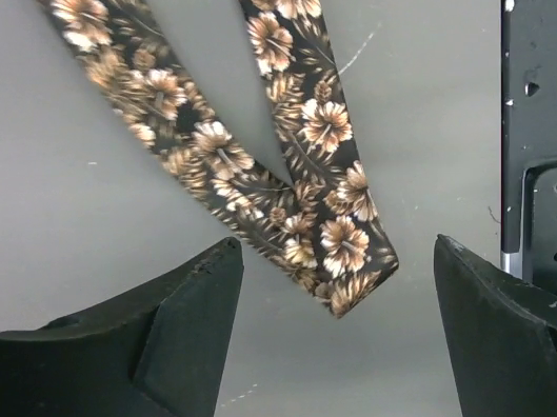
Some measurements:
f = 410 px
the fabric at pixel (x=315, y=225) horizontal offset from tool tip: 10 millimeters to the left
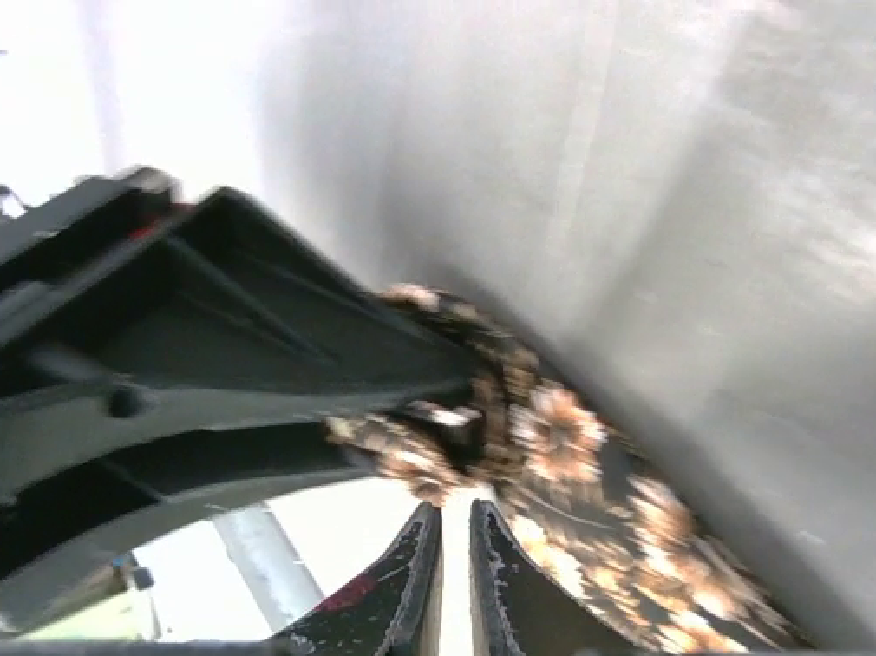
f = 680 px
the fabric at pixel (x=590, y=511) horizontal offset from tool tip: 31 millimeters to the right
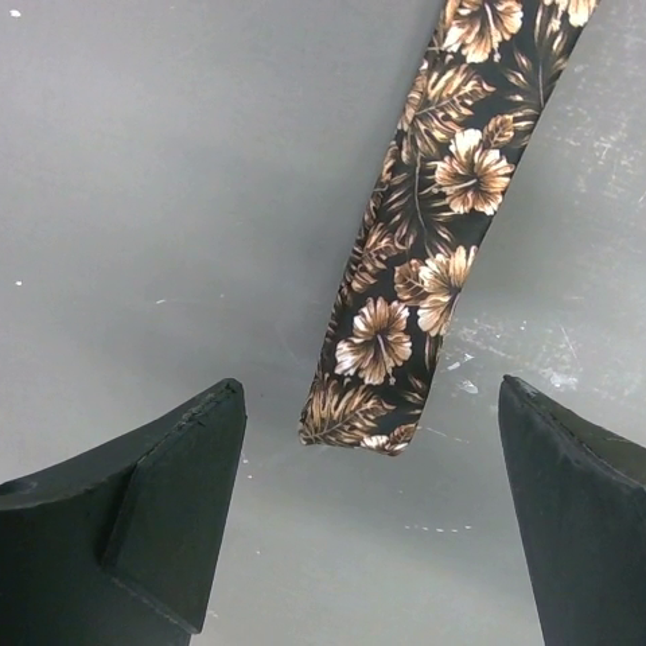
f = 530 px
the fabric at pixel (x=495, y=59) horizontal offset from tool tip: 34 millimeters to the right
